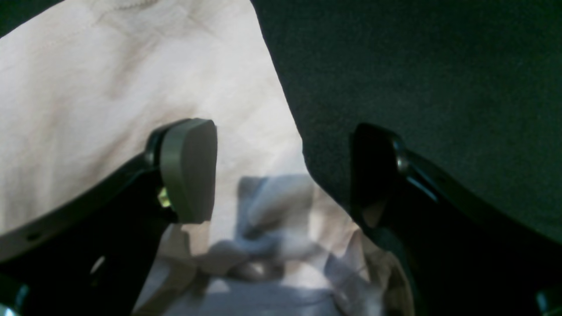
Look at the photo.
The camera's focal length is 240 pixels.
Given point (423, 183) and point (41, 101), the farther one from the lens is point (41, 101).
In camera coordinates, the black cloth @ (417, 66) has a depth of 12.8 cm.
Measured from the camera, point (134, 102) is 11.3 cm away.
Point (241, 31) sits 11.8 cm from the camera.
The 3D distance between the black cloth @ (417, 66) and point (41, 101) comes to 18.5 cm.
Point (21, 85) is at a depth of 10.7 cm.
The camera sees point (308, 141) at a depth of 12.2 cm.
Seen from the camera, point (450, 107) lies at a depth of 13.0 cm.
